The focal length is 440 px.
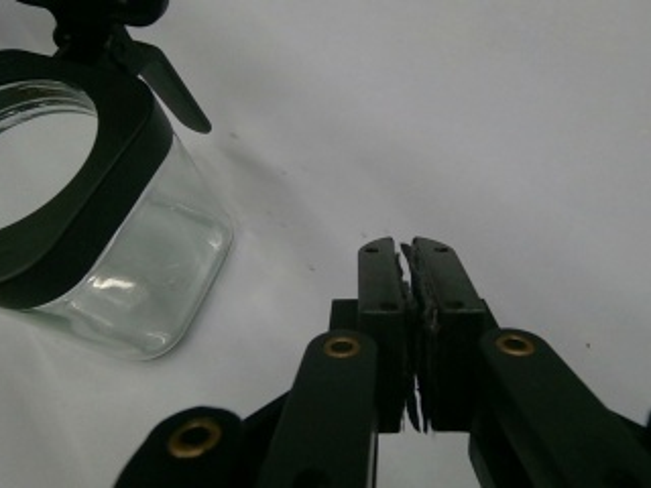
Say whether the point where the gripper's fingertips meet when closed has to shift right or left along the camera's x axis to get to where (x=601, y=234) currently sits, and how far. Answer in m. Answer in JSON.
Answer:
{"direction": "right", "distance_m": 0.103}

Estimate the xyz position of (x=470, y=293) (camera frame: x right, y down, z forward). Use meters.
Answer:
(0.027, 0.009, 0.078)

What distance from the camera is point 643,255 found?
17.9 centimetres

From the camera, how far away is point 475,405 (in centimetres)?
7.2

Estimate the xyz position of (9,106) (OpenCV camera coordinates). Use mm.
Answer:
(-106, -46, 159)

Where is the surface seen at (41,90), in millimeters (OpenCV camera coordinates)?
(-93, -51, 155)

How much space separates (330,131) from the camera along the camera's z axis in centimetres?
22.7

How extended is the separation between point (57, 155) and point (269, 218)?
0.399 ft

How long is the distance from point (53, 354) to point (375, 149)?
16.7cm

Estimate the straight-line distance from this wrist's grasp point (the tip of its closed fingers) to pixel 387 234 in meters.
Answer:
0.09

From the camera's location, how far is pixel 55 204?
0.13 metres

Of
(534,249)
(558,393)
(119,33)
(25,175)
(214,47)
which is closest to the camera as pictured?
(558,393)

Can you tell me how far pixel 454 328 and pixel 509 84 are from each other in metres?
0.20

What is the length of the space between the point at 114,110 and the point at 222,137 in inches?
3.74

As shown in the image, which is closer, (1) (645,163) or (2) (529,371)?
(2) (529,371)

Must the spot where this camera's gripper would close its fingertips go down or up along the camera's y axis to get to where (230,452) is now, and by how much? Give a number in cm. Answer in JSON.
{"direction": "down", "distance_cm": 1.8}

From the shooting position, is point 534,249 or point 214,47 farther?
point 214,47

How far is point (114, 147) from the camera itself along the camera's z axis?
13.3 cm

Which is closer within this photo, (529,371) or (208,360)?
(529,371)

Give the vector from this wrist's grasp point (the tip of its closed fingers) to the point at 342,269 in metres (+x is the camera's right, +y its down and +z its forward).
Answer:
(-0.011, 0.005, 0.082)

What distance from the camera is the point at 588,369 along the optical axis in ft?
0.53

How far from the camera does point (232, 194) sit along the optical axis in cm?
21.6

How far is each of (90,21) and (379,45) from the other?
0.485 ft

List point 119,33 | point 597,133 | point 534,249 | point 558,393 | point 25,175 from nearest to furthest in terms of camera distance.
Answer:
point 558,393, point 119,33, point 534,249, point 597,133, point 25,175

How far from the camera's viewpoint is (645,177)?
19.5 centimetres

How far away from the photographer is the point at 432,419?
76mm

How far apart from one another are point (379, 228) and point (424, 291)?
0.12m
